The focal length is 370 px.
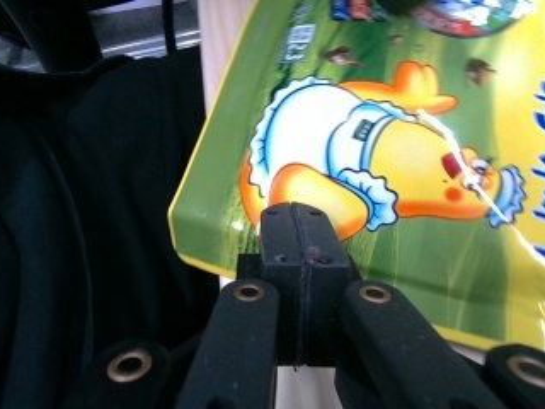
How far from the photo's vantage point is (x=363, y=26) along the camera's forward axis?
0.471 feet

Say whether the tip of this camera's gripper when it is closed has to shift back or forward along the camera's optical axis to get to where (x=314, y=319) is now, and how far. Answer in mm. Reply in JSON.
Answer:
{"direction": "back", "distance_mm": 39}

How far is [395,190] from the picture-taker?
12.2 cm

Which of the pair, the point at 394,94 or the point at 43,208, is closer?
the point at 394,94

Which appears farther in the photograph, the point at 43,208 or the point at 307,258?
the point at 43,208

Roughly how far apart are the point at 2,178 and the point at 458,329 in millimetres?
219

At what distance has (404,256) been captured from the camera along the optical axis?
11.8 cm

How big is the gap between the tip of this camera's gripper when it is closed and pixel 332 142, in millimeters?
37

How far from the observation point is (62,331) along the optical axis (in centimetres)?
16.8

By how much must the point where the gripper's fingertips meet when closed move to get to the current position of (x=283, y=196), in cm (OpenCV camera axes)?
(0.1, -0.9, 1.4)

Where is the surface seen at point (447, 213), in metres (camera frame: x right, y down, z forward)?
(0.054, 0.003, 0.118)

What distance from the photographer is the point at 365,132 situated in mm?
129

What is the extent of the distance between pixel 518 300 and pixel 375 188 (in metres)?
0.051

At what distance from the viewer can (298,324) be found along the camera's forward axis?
0.243 ft

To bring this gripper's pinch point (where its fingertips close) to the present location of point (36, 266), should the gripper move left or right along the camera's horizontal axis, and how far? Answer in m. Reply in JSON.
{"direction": "left", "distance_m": 0.116}

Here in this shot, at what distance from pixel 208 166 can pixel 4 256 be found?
11.4 centimetres

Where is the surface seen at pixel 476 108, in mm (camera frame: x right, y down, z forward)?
(68, -32, 127)

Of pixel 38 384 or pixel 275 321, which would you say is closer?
pixel 275 321

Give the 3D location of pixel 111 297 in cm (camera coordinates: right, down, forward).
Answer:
(-8.4, 4.9, 18.9)

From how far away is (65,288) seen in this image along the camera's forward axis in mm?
176

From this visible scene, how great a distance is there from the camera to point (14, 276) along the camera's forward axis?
0.167 metres

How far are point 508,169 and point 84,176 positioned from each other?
21.0 cm

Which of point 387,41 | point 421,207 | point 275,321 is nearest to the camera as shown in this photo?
point 275,321

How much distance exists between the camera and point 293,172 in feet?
0.424

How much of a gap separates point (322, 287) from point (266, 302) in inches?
0.52

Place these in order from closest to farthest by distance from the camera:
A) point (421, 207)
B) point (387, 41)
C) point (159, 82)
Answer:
point (421, 207)
point (387, 41)
point (159, 82)

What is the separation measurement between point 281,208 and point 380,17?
95 mm
